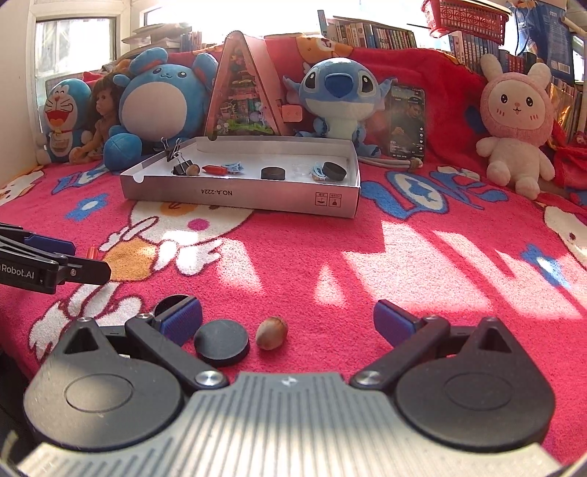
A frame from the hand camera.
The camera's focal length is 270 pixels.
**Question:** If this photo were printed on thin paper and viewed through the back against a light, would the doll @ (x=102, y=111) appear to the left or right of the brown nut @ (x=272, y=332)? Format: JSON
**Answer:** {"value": "right"}

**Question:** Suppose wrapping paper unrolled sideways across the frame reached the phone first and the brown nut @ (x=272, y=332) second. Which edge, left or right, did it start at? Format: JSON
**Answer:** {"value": "right"}

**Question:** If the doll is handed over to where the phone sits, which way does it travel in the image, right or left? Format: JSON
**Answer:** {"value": "right"}

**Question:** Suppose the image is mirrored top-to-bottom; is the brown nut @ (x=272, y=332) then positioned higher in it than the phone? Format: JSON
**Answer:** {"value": "yes"}

